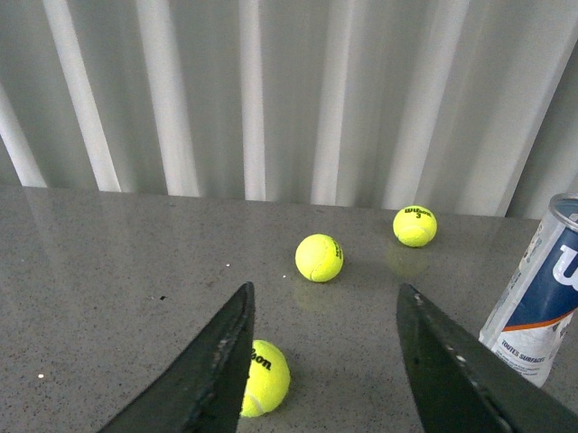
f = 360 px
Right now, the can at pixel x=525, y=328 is 0.319 metres from the gripper tips.
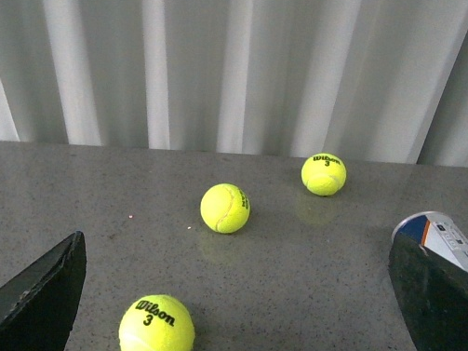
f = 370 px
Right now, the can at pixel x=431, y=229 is 0.325 metres from the gripper tips.
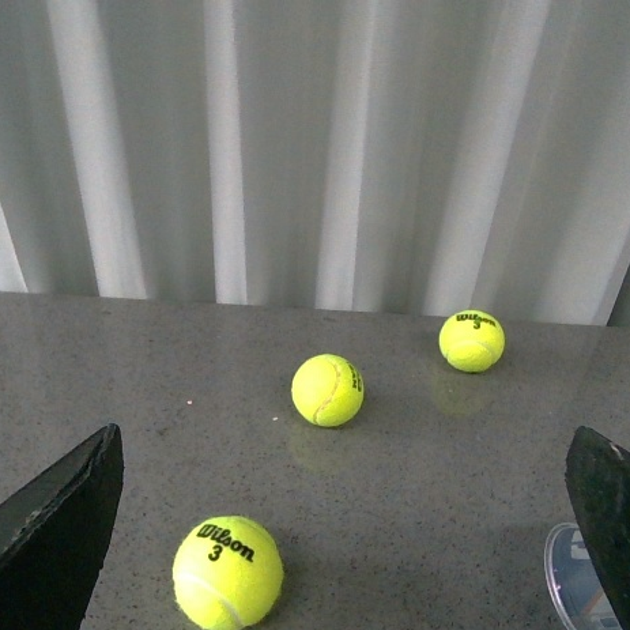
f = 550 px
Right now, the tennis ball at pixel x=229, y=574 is 0.248 metres from the gripper tips.
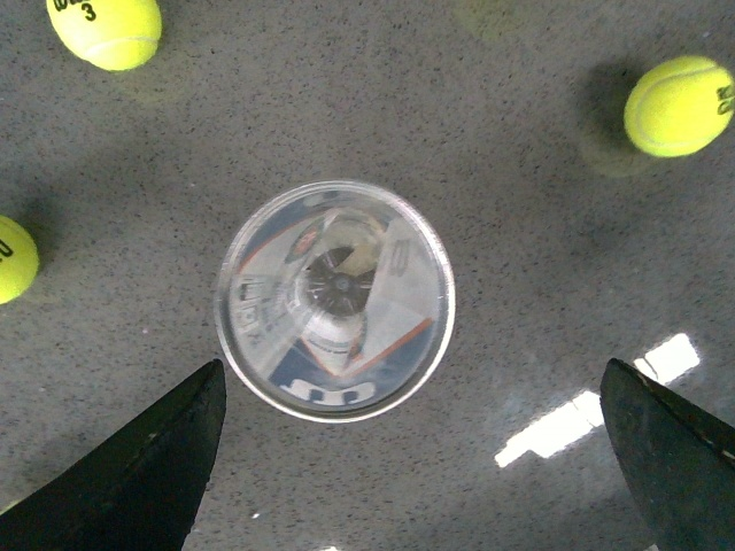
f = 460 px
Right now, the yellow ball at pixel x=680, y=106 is 0.316 metres from the gripper tips.
